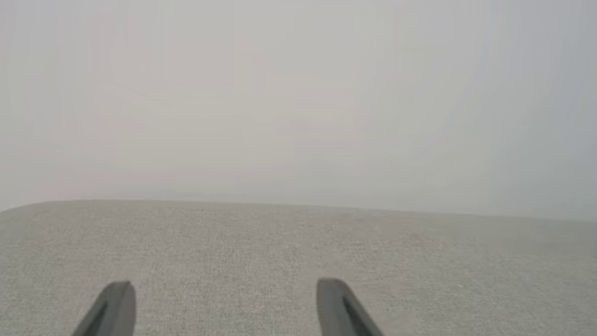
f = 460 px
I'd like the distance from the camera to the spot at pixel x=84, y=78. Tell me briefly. Depth: 0.595 m.
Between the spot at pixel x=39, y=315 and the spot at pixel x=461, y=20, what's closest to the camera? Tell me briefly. the spot at pixel x=39, y=315
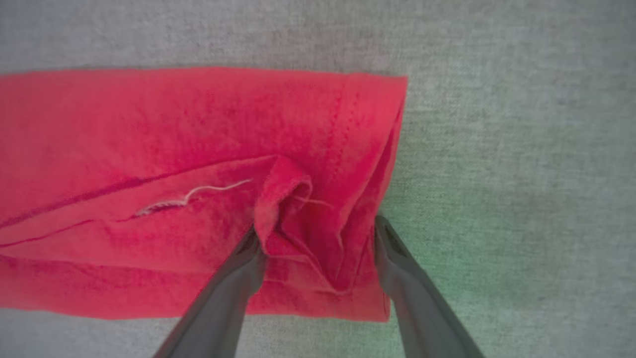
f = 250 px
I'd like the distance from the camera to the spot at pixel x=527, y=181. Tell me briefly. Depth: 0.086 m.
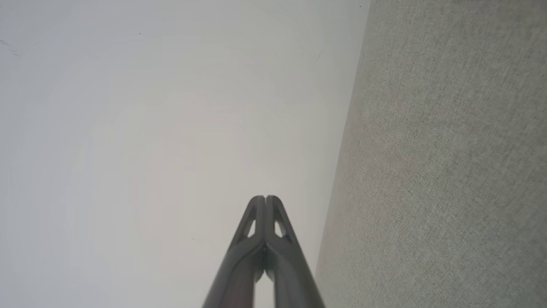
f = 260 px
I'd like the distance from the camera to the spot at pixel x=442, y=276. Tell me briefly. Depth: 0.173 m.
